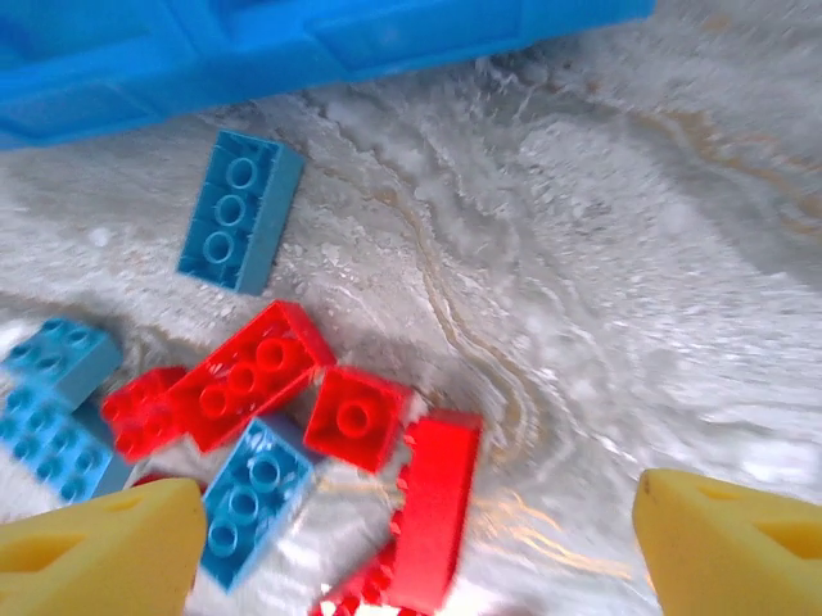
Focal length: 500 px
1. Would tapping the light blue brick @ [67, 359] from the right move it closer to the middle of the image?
no
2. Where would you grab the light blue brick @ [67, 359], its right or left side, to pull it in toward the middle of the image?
right
